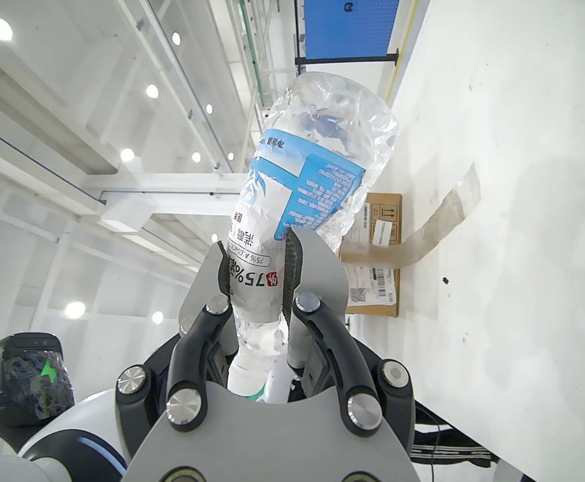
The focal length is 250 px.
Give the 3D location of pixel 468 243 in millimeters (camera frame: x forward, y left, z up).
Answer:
(268, -194, -4)

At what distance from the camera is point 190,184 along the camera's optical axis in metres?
3.772

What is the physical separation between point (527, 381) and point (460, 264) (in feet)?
0.445

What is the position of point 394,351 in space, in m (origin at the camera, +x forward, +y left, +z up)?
(0.494, -0.205, -0.229)

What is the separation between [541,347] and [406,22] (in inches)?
131.34

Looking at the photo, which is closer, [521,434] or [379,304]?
[521,434]

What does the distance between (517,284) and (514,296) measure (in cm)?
1.1

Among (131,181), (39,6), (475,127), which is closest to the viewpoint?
(475,127)

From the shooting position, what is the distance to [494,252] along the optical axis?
224 millimetres

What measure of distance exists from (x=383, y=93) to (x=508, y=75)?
367.1 cm

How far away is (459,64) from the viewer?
29.1cm

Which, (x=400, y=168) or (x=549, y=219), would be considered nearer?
(x=549, y=219)

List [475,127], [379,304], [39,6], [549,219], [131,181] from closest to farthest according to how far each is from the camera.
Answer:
[549,219], [475,127], [379,304], [39,6], [131,181]

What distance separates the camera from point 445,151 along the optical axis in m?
0.331

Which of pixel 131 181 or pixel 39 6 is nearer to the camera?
pixel 39 6

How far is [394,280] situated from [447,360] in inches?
7.68

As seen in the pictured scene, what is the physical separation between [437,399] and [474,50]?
42.3 cm

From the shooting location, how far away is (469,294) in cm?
26.0

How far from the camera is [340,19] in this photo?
8.124ft

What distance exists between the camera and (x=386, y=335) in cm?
55.7

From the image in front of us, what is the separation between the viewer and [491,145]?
9.15 inches

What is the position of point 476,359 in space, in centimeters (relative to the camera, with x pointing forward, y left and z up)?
(23.7, -18.4, -11.9)

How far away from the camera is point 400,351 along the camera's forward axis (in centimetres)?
46.6
